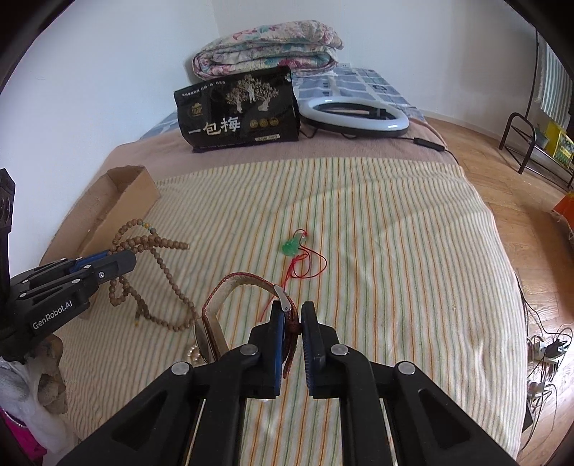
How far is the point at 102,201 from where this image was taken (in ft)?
1.095

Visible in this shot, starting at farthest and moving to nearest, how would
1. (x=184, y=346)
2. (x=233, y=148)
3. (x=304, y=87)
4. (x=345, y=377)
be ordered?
(x=304, y=87) > (x=233, y=148) > (x=184, y=346) > (x=345, y=377)

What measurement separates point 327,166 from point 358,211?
0.102 meters

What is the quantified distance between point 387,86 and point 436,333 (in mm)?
1035

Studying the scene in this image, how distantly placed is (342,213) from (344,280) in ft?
0.287

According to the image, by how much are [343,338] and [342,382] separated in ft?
0.398

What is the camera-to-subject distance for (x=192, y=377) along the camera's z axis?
0.204 ft

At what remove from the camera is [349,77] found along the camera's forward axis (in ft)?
2.677

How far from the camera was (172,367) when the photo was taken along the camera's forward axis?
64 millimetres

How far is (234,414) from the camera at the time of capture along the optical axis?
1.84 inches

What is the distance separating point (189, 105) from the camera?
33.4 centimetres

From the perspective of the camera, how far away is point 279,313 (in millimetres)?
105

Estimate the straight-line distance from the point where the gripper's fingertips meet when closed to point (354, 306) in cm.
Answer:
9.0

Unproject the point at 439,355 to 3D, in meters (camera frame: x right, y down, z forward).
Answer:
(0.138, 0.097, 0.150)

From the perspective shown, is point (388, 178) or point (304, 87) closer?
point (388, 178)

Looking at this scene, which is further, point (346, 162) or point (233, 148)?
point (233, 148)

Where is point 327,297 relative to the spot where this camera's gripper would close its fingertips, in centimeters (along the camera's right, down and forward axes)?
(3.5, 0.9, 7.2)

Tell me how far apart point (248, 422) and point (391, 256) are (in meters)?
0.212

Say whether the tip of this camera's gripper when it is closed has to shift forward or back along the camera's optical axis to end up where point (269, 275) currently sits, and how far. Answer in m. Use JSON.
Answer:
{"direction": "forward", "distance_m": 0.092}

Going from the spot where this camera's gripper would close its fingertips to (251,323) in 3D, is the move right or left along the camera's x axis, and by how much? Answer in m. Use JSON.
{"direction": "left", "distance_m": 0.036}

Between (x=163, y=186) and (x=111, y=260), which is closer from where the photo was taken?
(x=111, y=260)

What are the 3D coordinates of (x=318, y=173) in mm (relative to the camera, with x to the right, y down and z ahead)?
(43, -110, 307)

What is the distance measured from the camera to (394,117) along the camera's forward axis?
0.394 meters

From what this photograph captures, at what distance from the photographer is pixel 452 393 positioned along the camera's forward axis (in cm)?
12.5

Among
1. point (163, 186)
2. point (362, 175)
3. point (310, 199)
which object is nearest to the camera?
point (310, 199)

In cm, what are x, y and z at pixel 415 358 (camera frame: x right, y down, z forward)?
(11.3, 9.7, 15.4)

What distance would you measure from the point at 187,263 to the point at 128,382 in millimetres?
162
